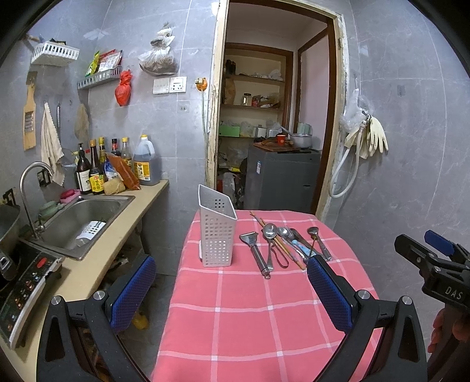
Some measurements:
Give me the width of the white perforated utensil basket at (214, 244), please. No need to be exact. Approximately 7 cm
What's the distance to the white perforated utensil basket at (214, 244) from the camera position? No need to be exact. Approximately 38 cm
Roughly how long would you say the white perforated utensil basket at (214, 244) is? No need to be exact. Approximately 18 cm
